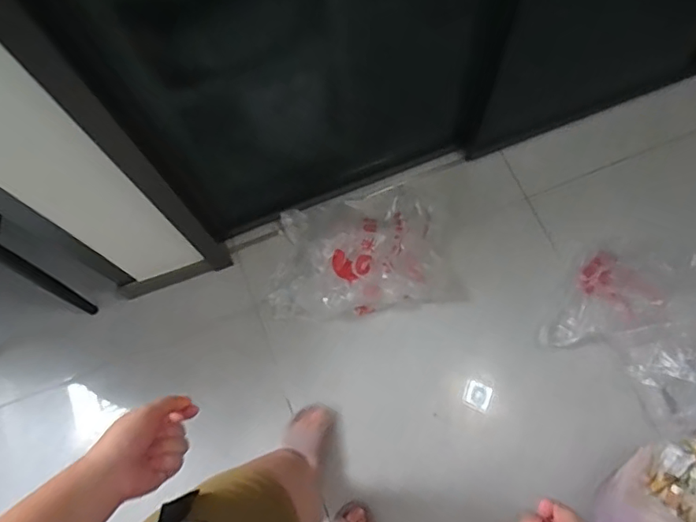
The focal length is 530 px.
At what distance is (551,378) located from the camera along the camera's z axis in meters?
1.32

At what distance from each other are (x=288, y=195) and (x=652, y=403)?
1.04 meters

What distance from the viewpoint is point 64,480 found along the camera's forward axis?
457mm

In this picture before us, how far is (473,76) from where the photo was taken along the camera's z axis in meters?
1.30

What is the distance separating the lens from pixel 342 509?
4.009 ft

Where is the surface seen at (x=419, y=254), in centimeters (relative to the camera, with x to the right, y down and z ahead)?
(18.2, -1.7, 134.5)

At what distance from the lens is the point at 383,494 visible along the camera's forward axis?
1.24 meters

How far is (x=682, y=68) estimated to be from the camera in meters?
1.51

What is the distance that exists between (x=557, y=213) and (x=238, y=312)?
902 mm

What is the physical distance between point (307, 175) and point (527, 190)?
60.8 centimetres

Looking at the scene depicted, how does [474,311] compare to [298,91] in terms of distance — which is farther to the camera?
[474,311]

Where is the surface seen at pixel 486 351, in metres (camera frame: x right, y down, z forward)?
(0.354, 0.230, 1.354)

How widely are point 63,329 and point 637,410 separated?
1454 millimetres

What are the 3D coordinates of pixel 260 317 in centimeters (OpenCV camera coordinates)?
(-23.0, 14.9, 141.4)

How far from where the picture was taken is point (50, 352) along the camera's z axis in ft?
4.71

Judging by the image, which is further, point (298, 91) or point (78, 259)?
point (78, 259)

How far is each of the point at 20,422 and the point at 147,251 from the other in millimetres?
573

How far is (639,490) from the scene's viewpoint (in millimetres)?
1044

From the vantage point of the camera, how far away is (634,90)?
1522 millimetres

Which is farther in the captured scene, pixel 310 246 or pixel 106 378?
pixel 106 378

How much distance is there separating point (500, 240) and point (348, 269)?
436 mm
